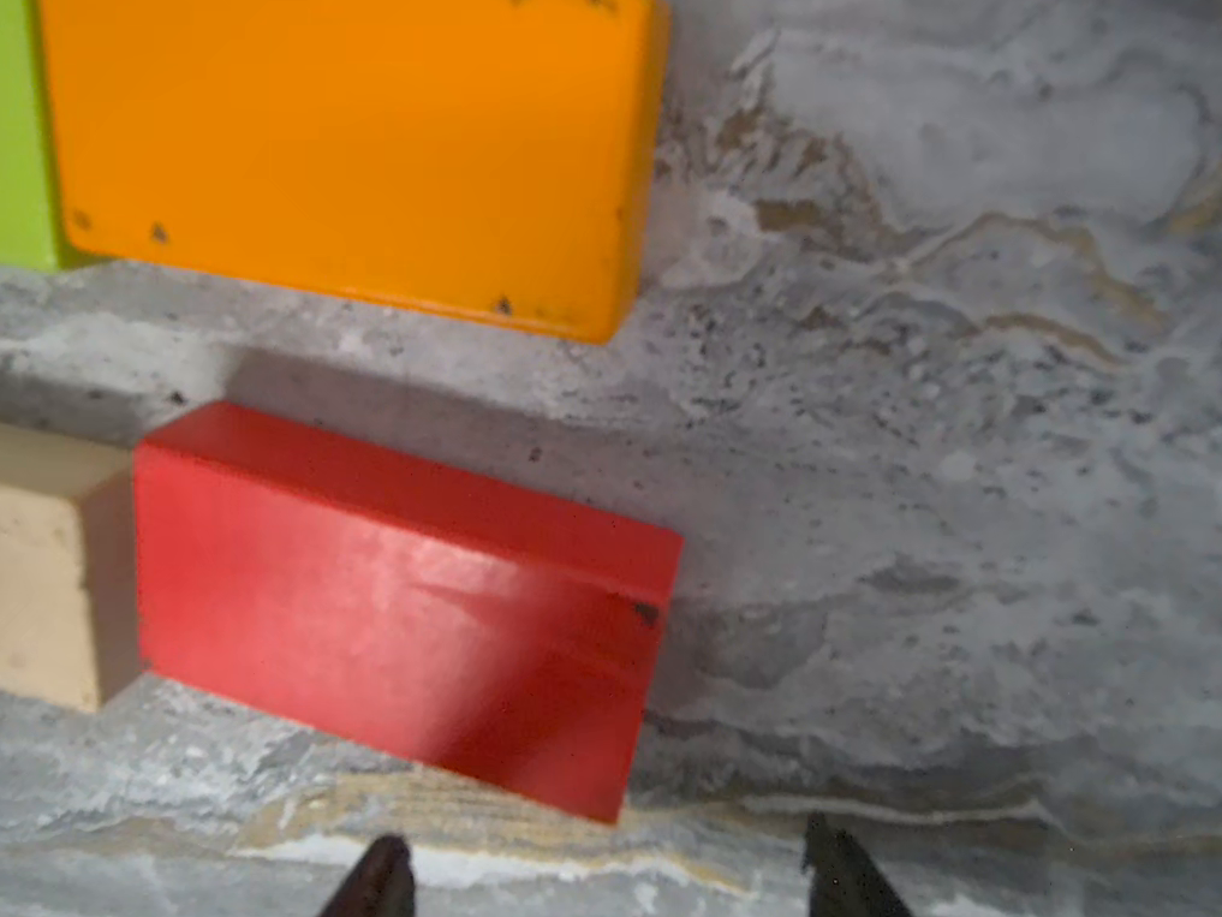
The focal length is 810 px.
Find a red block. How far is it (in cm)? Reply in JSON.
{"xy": [385, 596], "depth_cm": 8.7}
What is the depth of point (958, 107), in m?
0.075
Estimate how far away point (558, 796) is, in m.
0.089
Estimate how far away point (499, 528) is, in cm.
8.7
